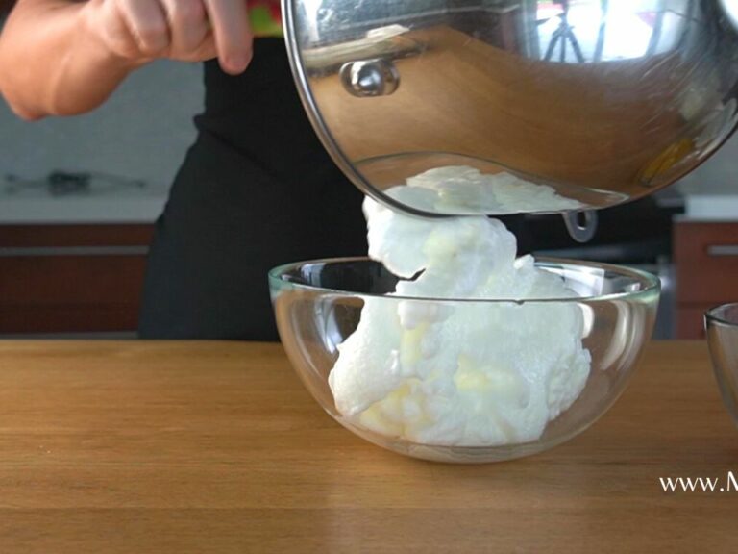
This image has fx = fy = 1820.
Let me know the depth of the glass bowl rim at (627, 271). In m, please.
1.207 m.

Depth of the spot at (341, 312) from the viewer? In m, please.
Maybe 1.123 m.

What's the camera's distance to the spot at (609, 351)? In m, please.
1.128 m or so.

